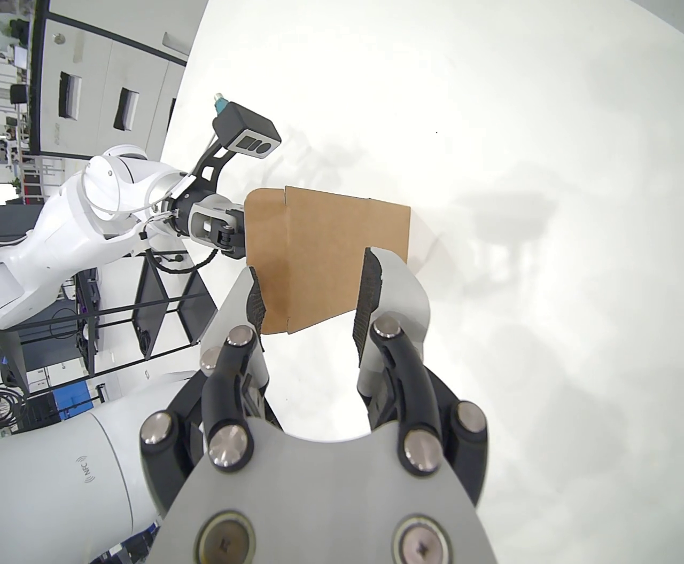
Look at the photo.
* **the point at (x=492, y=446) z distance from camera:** 22.7 centimeters.
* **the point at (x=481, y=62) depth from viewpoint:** 19.9 centimeters.
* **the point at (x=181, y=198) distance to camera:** 27.5 centimeters.
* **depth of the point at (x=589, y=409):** 18.1 centimeters.
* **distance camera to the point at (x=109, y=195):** 28.4 centimeters.
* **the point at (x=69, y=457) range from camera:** 32.8 centimeters.
